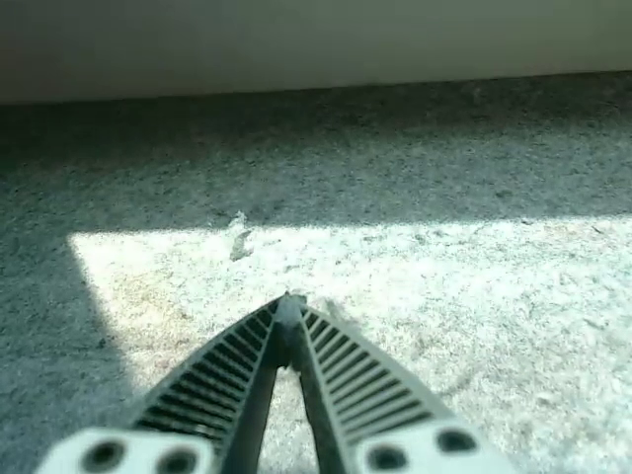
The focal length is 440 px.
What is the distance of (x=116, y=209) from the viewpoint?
0.339m

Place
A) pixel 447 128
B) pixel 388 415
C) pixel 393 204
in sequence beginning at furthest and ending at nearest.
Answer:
pixel 447 128 > pixel 393 204 > pixel 388 415

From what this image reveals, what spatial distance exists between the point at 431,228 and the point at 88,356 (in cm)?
22.0

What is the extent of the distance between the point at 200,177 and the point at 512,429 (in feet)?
0.904

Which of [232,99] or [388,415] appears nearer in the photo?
[388,415]

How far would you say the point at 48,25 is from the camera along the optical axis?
42.4 cm

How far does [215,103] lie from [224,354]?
0.387 m

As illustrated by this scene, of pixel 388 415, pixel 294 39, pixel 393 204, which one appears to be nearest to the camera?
pixel 388 415

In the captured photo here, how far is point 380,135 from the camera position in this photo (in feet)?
1.256

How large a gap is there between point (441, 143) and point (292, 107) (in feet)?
0.490

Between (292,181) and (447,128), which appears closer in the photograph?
(292,181)

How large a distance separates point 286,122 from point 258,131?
28 millimetres

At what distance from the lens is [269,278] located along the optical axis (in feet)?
0.907

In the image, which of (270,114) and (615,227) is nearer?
(615,227)

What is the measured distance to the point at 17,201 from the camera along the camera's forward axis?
35.6cm

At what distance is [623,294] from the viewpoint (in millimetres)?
248

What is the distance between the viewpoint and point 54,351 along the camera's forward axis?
0.251 metres

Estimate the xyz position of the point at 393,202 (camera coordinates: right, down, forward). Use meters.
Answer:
(0.056, -0.024, 0.319)

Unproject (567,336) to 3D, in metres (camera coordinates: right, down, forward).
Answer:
(0.131, 0.052, 0.233)

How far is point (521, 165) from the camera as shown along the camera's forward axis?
1.113 feet

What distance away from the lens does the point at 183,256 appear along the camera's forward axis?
29.6 centimetres

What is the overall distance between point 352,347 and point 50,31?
47.1cm

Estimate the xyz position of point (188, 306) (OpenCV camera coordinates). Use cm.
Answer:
(-7.6, 4.2, 26.6)
